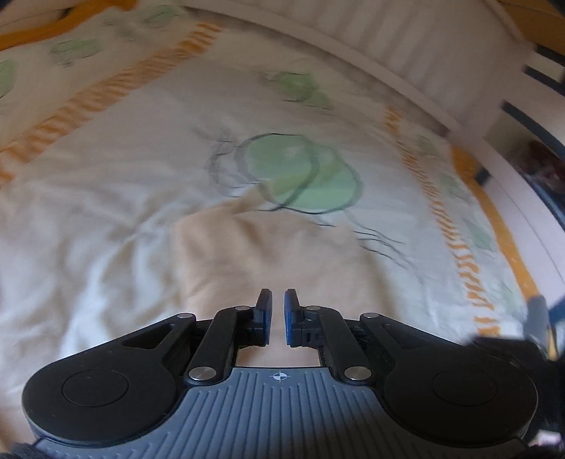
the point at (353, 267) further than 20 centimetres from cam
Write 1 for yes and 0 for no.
1
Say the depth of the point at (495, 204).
Roughly 87.9 centimetres
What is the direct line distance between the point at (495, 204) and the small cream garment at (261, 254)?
Roughly 117.4 centimetres
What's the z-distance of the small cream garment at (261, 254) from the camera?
Roughly 27.2 centimetres
